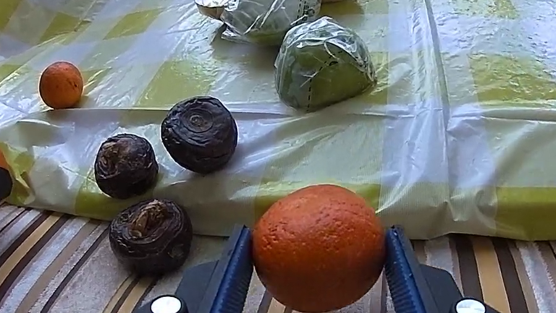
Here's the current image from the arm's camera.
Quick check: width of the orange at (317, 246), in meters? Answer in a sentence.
Edge to edge, the orange at (317, 246) spans 0.040 m.
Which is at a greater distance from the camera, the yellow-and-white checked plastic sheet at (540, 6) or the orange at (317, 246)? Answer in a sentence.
Measured from the camera, the farther of the yellow-and-white checked plastic sheet at (540, 6) and the orange at (317, 246) is the yellow-and-white checked plastic sheet.
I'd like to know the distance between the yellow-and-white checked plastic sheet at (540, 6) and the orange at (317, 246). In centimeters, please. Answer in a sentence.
Measured in 3D, the distance from the yellow-and-white checked plastic sheet at (540, 6) to the orange at (317, 246) is 30.3 cm.
